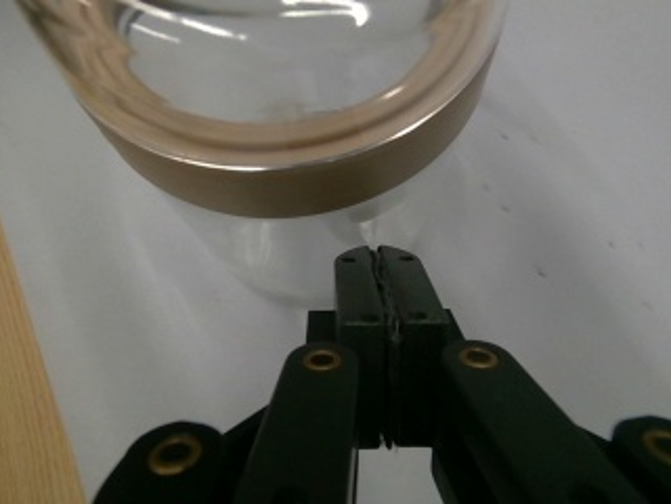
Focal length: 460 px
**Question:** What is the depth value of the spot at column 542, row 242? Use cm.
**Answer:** 15.8 cm

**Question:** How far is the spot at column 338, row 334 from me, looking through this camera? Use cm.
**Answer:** 7.8 cm

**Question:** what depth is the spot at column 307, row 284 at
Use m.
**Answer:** 0.155 m

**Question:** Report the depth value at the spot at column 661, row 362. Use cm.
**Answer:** 14.5 cm

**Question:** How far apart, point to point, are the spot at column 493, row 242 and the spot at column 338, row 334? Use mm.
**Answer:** 99 mm

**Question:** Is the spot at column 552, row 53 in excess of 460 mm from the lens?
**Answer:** no

